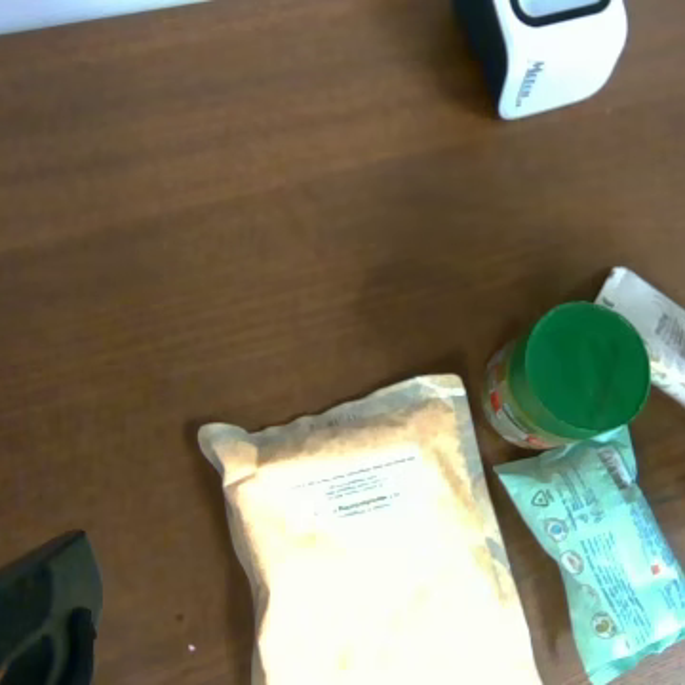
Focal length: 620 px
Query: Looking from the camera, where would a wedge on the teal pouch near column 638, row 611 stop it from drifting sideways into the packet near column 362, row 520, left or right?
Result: left
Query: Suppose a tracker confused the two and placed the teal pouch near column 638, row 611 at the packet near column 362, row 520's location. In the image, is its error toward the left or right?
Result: left
